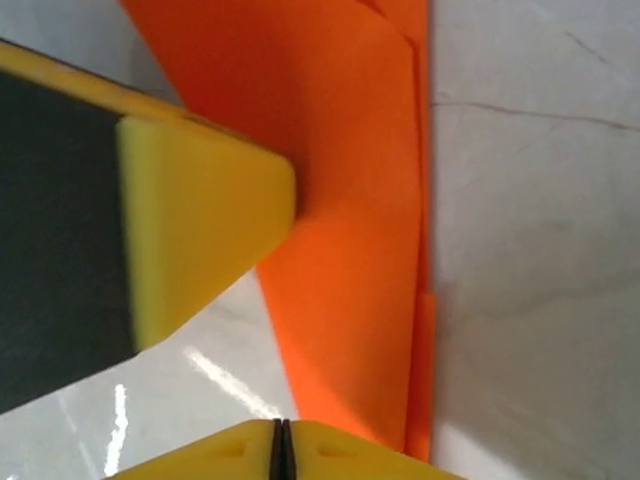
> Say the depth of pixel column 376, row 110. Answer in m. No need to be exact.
0.09m
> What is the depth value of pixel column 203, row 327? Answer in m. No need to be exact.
0.13m
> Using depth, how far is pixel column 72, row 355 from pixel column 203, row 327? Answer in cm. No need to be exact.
6cm
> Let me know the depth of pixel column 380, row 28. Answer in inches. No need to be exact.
4in
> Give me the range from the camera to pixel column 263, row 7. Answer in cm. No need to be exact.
10cm
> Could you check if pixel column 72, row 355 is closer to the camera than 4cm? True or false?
False
